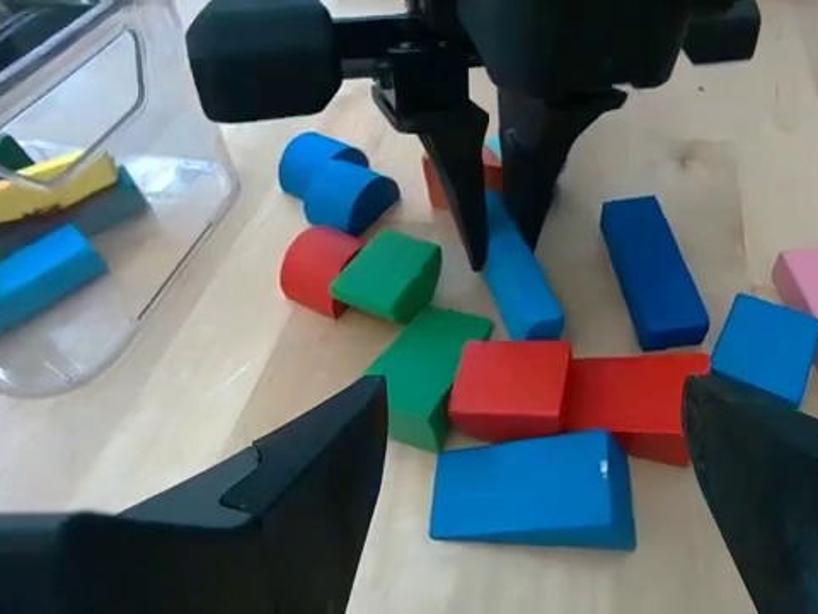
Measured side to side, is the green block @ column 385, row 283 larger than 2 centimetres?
yep
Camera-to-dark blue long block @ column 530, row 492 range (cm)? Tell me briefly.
16 centimetres from the camera.
